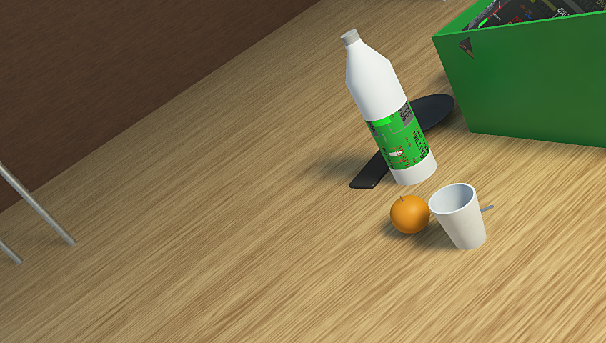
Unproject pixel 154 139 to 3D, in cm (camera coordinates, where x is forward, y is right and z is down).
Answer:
(259.6, -87.2, -18.7)

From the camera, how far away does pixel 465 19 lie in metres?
0.849

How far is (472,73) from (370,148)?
33.9 centimetres

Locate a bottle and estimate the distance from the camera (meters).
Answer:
[386,112], 0.794 meters

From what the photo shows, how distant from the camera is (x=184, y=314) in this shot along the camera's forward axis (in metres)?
0.903

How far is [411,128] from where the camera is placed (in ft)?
2.683

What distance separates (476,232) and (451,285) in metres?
0.085

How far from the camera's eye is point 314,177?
43.82 inches

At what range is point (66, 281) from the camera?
1.405m

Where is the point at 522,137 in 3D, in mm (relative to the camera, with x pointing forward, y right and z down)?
(807, 401, -62)

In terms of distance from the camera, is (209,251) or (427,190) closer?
(427,190)

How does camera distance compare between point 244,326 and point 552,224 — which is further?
point 244,326

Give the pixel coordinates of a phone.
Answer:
(371, 173)

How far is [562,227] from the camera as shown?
1.972ft

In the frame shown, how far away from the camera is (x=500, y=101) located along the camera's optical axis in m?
0.792

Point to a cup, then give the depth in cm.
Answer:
[462, 219], 61.7 cm

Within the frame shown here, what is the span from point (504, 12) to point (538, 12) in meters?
0.050

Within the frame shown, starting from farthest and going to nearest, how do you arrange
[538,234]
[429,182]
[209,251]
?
[209,251] > [429,182] > [538,234]

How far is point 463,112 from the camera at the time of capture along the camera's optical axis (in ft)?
2.925

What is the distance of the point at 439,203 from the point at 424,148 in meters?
0.199
